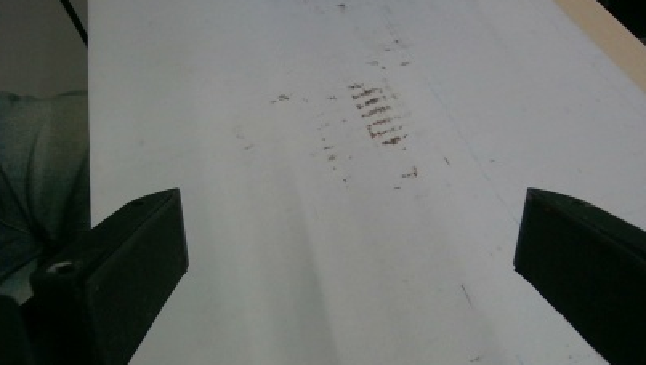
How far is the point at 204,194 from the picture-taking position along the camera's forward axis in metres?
0.26

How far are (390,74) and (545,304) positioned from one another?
22.6 cm

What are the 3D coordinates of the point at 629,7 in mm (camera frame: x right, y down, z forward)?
(1035, -594, 1185)

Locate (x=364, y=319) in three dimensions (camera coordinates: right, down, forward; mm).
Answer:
(27, 89, 227)

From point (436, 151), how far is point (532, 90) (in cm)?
12.9

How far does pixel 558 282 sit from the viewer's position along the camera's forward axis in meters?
0.08

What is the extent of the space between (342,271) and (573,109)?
0.27 meters

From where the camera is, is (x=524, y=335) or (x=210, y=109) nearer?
(x=524, y=335)

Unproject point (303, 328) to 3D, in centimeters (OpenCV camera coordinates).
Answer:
(-1.2, 9.3, 22.2)

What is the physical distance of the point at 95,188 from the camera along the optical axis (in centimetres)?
25.8

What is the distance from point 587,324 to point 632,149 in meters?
0.32

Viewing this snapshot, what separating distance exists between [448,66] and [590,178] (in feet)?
0.52

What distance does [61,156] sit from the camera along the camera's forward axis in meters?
0.40

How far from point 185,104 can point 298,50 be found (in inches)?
4.75

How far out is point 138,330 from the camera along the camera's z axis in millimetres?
71

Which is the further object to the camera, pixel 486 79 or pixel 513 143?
pixel 486 79

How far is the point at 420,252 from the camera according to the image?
25.0 centimetres

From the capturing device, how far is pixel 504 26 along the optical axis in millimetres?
375

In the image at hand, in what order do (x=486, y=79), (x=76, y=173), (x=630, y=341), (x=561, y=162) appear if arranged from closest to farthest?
(x=630, y=341)
(x=561, y=162)
(x=486, y=79)
(x=76, y=173)

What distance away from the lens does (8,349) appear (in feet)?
0.15

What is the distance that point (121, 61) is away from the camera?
1.046 ft

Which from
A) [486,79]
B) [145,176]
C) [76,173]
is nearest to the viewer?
[145,176]
